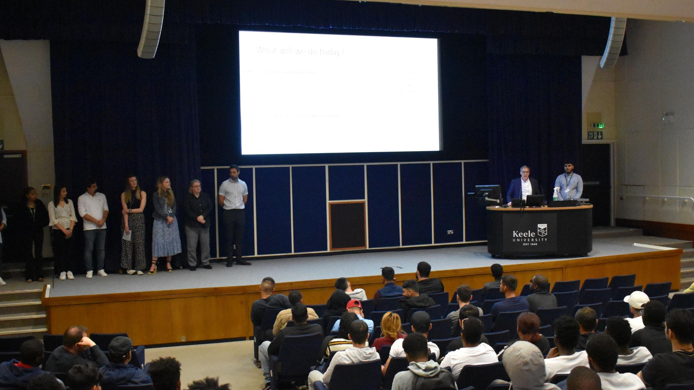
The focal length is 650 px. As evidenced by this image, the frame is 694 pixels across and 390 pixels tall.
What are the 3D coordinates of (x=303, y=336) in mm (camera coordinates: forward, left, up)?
(5246, 353, -1149)

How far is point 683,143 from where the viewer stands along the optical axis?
11.6m

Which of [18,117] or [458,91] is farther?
[458,91]

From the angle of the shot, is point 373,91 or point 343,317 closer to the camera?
point 343,317

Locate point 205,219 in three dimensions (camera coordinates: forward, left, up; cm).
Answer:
(953, 208, -36)

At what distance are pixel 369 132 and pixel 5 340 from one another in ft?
22.5

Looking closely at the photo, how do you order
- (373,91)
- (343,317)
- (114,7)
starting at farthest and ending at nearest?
(373,91), (114,7), (343,317)

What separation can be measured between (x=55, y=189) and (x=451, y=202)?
6.52 metres

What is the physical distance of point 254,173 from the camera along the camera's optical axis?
10494 mm

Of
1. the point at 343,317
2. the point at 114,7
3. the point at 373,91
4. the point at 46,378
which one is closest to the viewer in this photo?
the point at 46,378

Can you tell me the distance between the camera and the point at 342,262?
9975 mm

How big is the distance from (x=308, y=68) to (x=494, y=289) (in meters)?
5.31

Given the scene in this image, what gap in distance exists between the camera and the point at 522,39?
37.8 ft

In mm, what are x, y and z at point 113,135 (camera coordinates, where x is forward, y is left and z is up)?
(9516, 3420, 874)

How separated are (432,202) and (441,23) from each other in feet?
10.2

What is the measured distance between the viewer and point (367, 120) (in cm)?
1086

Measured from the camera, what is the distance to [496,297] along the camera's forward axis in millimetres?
6617

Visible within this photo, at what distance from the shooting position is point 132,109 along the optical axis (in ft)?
31.6

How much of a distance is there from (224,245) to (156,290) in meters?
2.71

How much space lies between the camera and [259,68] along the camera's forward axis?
33.7ft

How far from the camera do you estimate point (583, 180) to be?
1316cm

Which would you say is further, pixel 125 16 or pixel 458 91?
pixel 458 91

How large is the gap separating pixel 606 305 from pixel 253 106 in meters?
6.20
